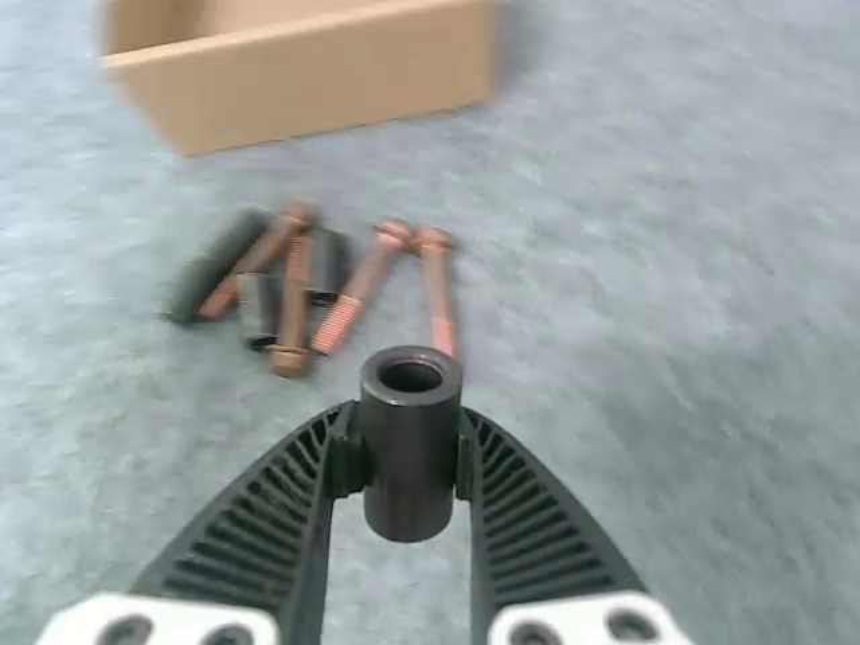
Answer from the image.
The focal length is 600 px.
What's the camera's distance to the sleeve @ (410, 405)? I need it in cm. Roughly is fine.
11 centimeters
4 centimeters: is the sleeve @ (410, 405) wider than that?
nope
